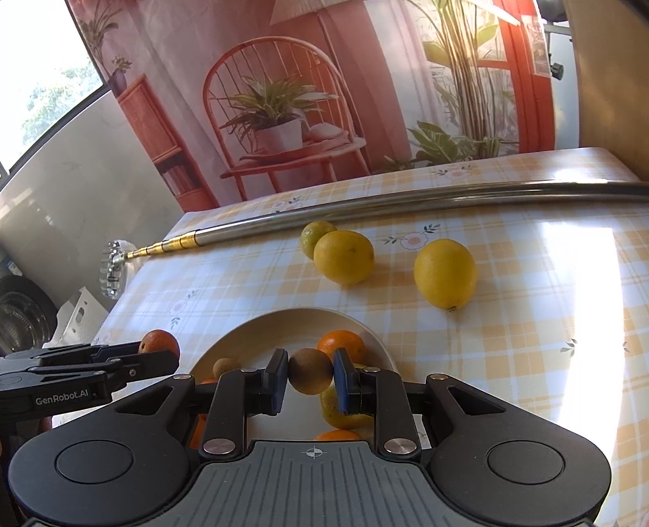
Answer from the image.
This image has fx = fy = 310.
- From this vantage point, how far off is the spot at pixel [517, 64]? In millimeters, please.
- About 470 mm from the camera.
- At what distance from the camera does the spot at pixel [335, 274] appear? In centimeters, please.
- Roughly 29.7 cm.
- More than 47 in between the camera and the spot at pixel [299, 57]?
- No.
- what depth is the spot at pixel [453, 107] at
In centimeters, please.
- Around 60.6 cm.
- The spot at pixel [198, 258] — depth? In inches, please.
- Its depth is about 18.7 in.
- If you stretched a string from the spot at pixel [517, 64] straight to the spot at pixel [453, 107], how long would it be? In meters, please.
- Roughly 0.203 m in a straight line.
